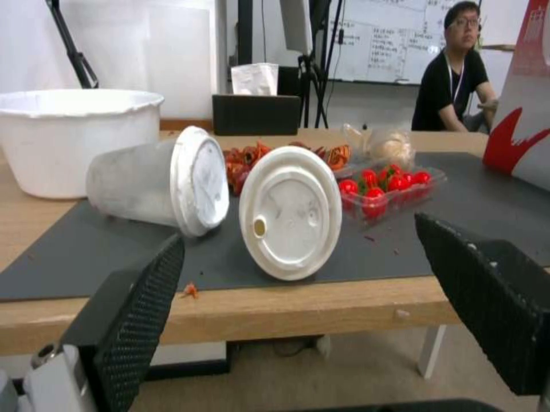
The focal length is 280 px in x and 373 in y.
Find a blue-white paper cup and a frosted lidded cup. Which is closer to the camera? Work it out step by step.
Blue-white paper cup: pixel (290, 213), depth ≈ 23.3 cm
Frosted lidded cup: pixel (144, 183), depth ≈ 28.2 cm
Compare the depths: 23.3 < 28.2
Closer: blue-white paper cup
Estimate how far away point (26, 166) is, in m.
0.360
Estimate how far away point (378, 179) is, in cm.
42.1
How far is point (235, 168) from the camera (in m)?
0.425
